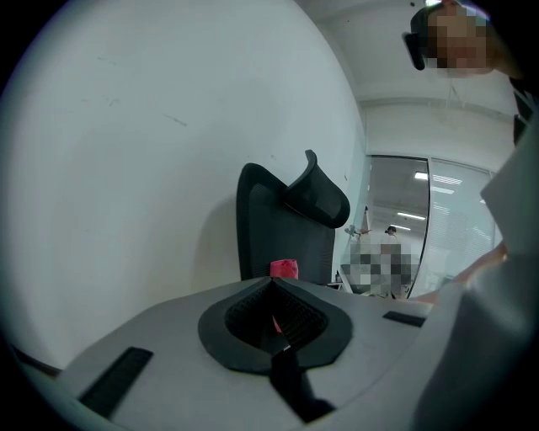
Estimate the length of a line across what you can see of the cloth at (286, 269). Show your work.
Actual size ≈ 6.1 cm
Opposite edges: (269, 269), (297, 269)
Size in the image = 297 - 269 = 28 px
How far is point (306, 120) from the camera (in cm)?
49.0
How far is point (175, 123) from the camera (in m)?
0.194
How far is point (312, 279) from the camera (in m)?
0.421
